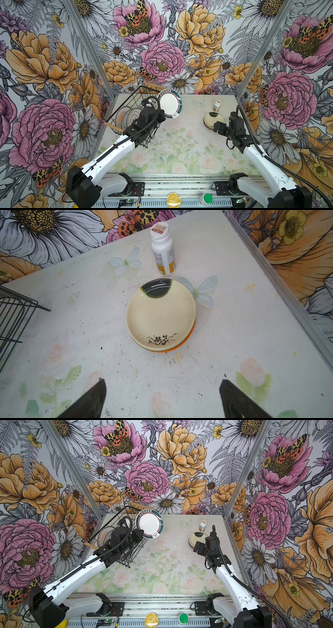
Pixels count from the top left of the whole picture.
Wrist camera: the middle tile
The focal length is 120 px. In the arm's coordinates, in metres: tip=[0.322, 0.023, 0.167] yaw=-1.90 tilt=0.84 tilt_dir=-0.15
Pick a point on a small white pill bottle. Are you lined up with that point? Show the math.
Small white pill bottle: pixel (163, 251)
Where the gripper would land if lowered straight down: (177, 374)
Offset right in the picture ≈ -0.012 m
Offset up in the picture ≈ 0.235 m
Picture right, in the arm's axes = (cos(yaw), sin(yaw)) = (cos(-1.90), sin(-1.90)) = (-0.323, -0.946)
Picture up, in the arm's axes = (-sin(yaw), cos(yaw)) = (0.946, -0.323)
Move = offset right × picture right + offset up × picture up = -0.012 × (-0.323, -0.946) + 0.235 × (0.946, -0.323) = (0.226, -0.065) m
Target = tip + move = (0.322, 0.023) + (0.226, -0.065) = (0.548, -0.042) m
Length of the move = √(0.226² + (-0.065)²) = 0.235 m
Lined up (within 0.02 m)? 0.235 ≥ 0.02, so no
